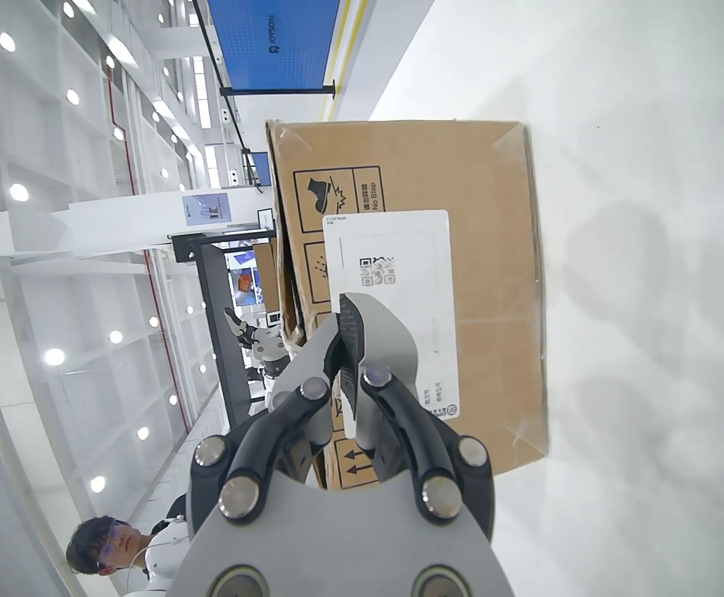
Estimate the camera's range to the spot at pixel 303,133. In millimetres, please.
The camera is 143 millimetres from the spot at pixel 303,133.
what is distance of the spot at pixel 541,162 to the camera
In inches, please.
6.2 inches from the camera.
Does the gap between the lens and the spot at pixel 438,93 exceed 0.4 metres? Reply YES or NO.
NO
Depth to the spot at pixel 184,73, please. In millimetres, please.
4554 millimetres.
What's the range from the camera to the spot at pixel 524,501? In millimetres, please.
Close to 224 millimetres.
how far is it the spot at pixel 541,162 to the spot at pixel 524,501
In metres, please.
Looks like 0.264 metres.
